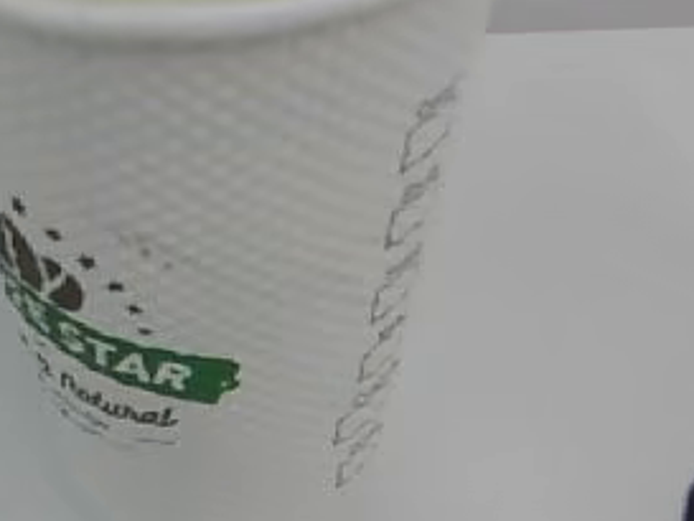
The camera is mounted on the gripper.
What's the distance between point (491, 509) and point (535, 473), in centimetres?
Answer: About 1.2 centimetres apart.
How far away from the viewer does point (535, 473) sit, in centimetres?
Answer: About 23.1 centimetres.
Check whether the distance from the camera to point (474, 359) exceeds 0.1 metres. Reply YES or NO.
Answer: YES
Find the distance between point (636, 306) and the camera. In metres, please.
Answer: Around 0.267 metres.
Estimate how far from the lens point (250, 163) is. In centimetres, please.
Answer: 13.7 centimetres or so.
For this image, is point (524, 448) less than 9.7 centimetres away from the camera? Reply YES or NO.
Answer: NO
